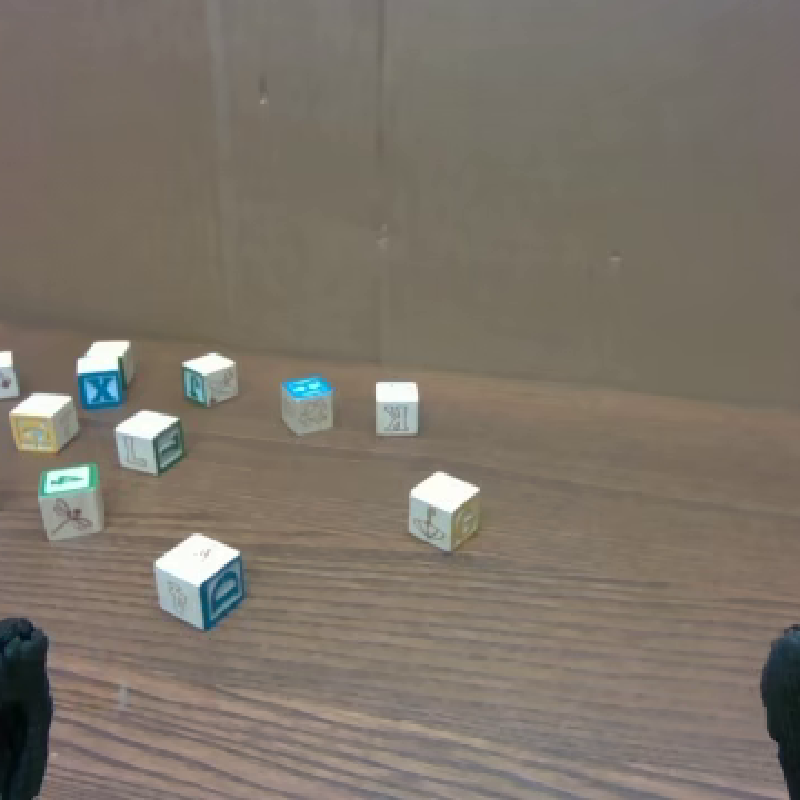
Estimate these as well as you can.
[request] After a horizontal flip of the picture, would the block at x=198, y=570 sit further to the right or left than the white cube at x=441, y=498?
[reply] Right
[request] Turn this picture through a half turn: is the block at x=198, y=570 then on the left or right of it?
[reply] Right
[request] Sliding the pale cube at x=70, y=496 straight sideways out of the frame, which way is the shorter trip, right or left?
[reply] Left
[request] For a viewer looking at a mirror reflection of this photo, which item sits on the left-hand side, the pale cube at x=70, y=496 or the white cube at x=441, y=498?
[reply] The white cube
